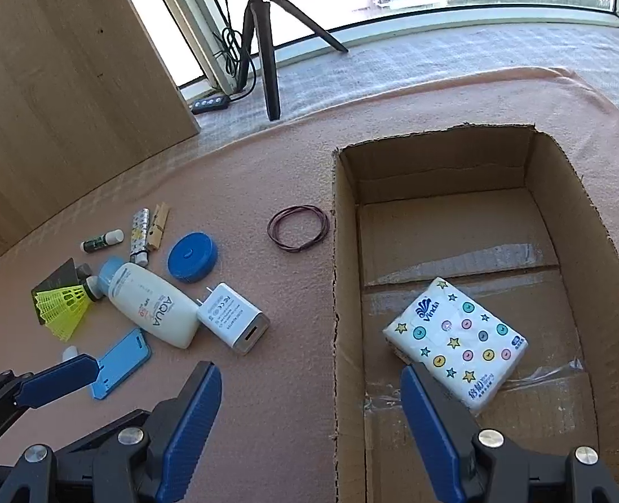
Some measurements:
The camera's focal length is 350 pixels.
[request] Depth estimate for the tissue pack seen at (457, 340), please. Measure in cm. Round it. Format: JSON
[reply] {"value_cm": 18}
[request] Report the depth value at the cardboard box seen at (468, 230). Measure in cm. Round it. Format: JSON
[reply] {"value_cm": 25}
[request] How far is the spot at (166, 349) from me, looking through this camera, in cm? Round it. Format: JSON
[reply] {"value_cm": 27}
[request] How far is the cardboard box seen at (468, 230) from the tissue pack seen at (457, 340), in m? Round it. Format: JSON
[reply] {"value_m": 0.10}
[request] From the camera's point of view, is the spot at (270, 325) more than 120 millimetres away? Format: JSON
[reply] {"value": true}
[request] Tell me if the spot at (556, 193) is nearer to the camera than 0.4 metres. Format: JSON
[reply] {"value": true}
